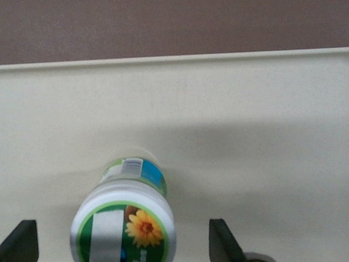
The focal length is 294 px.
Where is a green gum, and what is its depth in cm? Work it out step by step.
Location: (123, 240)
Endpoints: (69, 235), (173, 217)
Size in the image = √((173 - 69)² + (235 - 217)²) = 106 px
Actual size ≈ 5.3 cm
Distance from the camera = focal length · actual size / size in the image = 294 · 5.3 / 106 = 14.7 cm
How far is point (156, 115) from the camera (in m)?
0.22
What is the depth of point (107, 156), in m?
0.23
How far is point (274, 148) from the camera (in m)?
0.22
